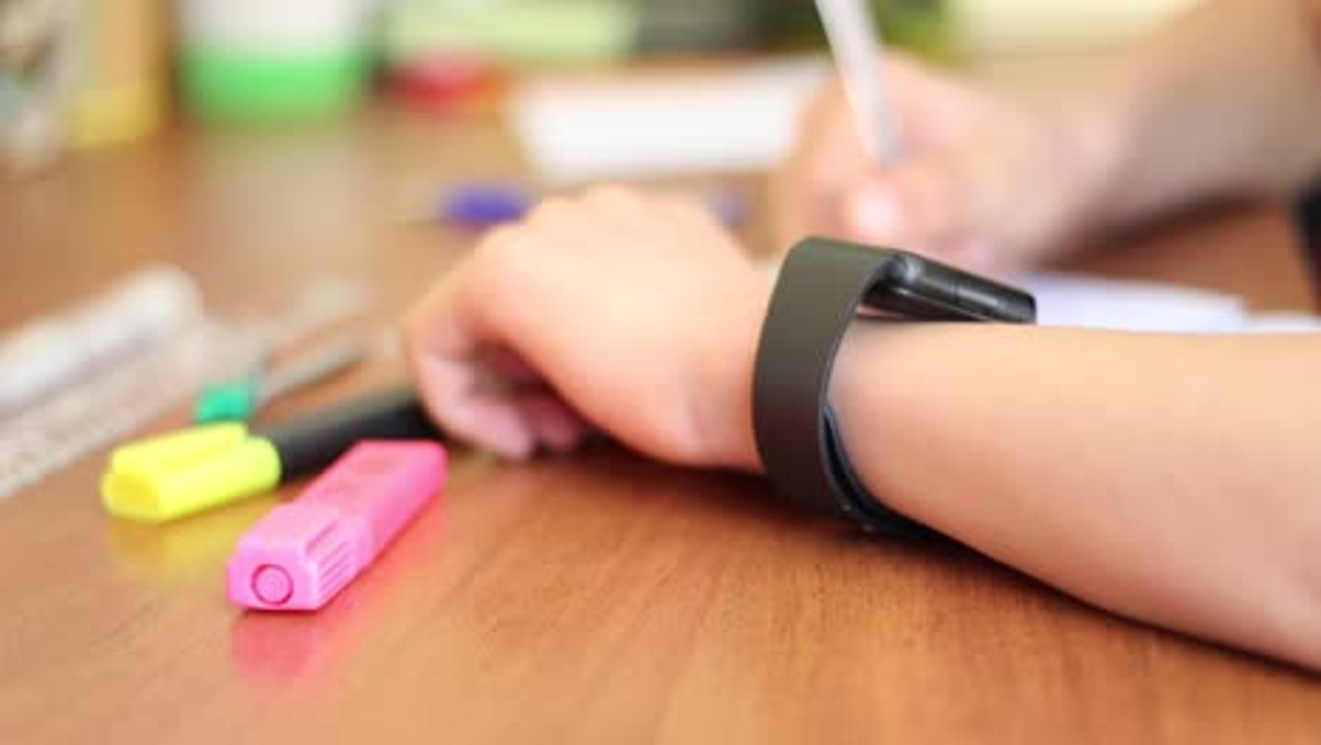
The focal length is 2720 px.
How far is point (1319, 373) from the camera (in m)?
0.595
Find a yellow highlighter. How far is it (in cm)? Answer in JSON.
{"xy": [249, 455], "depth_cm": 69.0}
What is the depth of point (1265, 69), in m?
0.992
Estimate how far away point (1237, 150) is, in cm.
99.0
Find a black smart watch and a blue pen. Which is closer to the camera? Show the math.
Black smart watch: at (814, 345), depth ≈ 64.0 cm
Blue pen: at (523, 198), depth ≈ 104.2 cm
Comparison: 64.0 < 104.2
Answer: black smart watch
